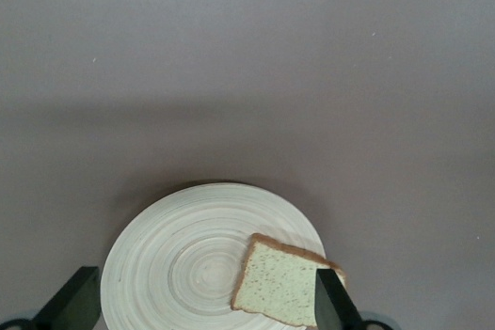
To point my fingers straight at the bread, up or down in my image?
Answer:
down
How far would my fingertips travel in a straight line to get to the plate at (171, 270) in centimeters?
Answer:
35.5
Along the approach vector, what's the offset from the TCP to the bread in centimeters?
Answer:
31.1
Relative to my fingertips, how far to the side is the bread in centimeters? Count left as positive.
Answer:
-6.9
